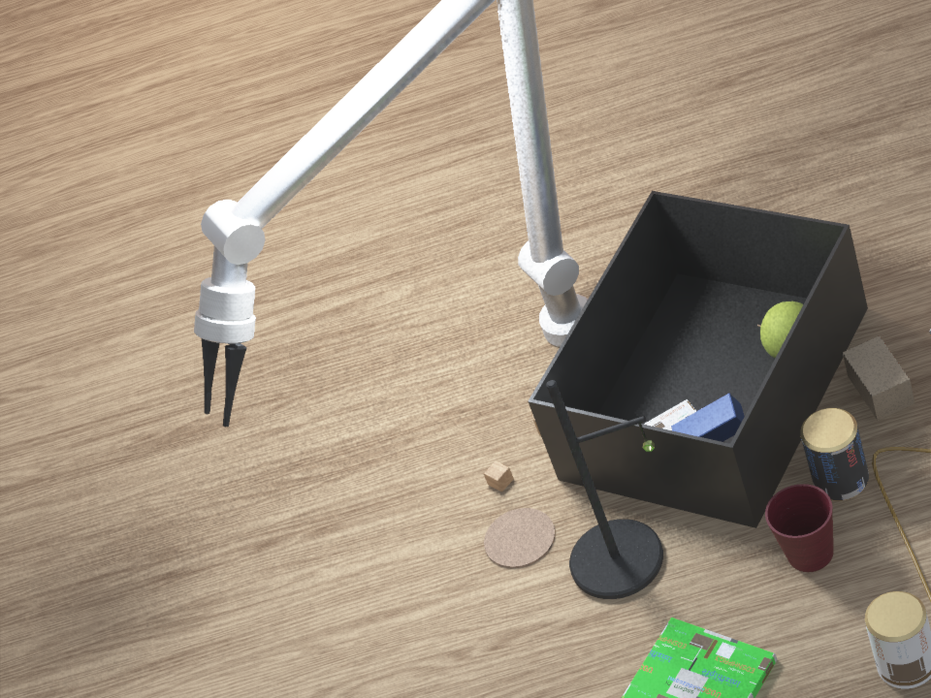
1. For this image, determine the depth of the box at column 879, row 378. In metres, please. Format: JSON
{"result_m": 3.27}
2. depth of the coaster at column 519, row 538
In metres, please. Format: JSON
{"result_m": 3.31}
3. How far is the can at column 835, row 453 from where the picture was taken, in metres? Format: JSON
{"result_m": 3.14}
4. Check whether pixel column 726, row 692 lies at a greater depth than pixel column 133, row 475. Format: JSON
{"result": false}
5. Compute the depth of pixel column 615, row 406 in camera coordinates. In metres, please. Format: JSON
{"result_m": 3.43}
6. Please tell me the depth of pixel column 365, row 519 as seen from the camera. In metres, please. Format: JSON
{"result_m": 3.42}
7. Give me the depth of pixel column 300, row 692. In metres, please. Format: JSON
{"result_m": 3.24}
